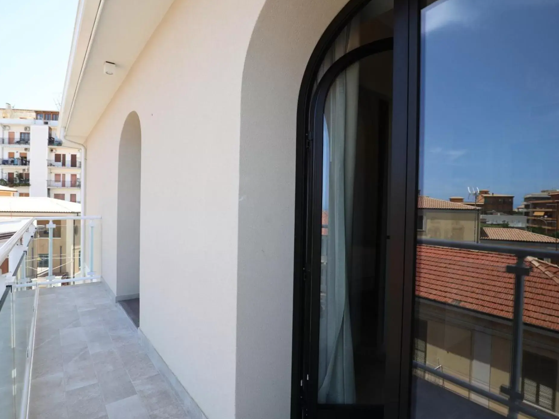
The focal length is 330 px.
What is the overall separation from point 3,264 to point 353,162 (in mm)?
1902

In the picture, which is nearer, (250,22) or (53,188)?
(250,22)

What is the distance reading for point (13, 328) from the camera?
1.58 m

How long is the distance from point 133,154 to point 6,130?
39.8m

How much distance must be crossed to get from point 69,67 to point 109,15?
1686 millimetres

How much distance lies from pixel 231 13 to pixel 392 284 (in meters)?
1.57

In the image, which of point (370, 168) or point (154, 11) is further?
point (154, 11)

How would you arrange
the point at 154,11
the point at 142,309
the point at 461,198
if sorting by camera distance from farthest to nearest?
1. the point at 142,309
2. the point at 154,11
3. the point at 461,198

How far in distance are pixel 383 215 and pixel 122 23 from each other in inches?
103

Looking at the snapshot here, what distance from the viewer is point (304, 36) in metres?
1.71

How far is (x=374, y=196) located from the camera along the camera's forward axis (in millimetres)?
2013

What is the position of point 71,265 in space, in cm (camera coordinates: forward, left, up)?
(540, 346, -94)

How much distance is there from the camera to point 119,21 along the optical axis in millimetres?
2677

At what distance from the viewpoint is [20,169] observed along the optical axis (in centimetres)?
3398

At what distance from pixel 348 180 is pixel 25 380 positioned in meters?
2.34

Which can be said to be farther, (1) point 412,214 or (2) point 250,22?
(2) point 250,22

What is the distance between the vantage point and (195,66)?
7.12 feet

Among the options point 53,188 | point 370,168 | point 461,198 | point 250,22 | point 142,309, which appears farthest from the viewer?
point 53,188

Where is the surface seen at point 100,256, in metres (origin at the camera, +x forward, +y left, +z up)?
(5.54, 3.05, -0.80)

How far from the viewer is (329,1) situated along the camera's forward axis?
158cm

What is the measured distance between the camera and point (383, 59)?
6.15 ft

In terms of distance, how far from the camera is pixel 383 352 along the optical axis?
6.31 ft

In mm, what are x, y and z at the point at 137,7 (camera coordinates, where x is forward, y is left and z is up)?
(2503, 1097, 1565)
